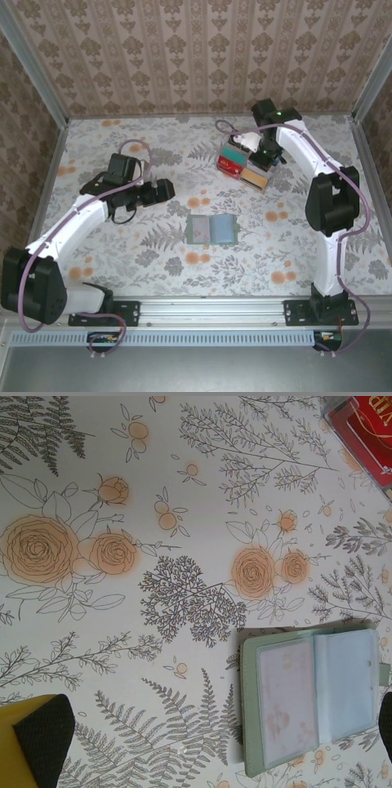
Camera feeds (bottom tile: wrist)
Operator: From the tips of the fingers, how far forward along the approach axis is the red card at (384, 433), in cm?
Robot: 24.5 cm along the approach axis.
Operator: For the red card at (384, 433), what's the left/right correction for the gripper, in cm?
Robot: Roughly 14.4 cm to the right.
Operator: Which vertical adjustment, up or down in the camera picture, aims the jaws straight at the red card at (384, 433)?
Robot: Up in the wrist-cam view.
